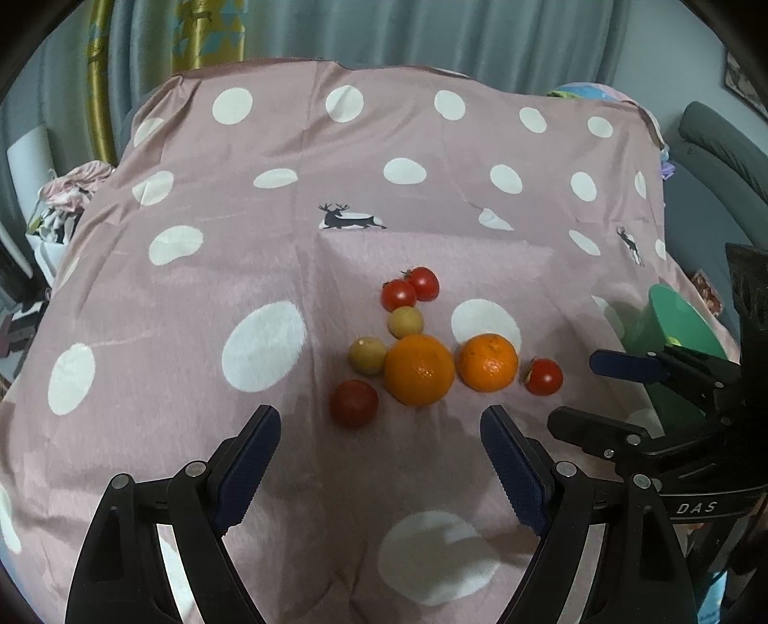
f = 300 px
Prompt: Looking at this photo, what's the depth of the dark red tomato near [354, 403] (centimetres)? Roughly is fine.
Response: Roughly 17cm.

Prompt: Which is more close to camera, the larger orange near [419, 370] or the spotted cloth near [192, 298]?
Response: The larger orange.

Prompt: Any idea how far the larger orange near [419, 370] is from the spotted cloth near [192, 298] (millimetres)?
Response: Roughly 197mm.

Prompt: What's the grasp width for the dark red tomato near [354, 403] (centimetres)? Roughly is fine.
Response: Roughly 3cm.

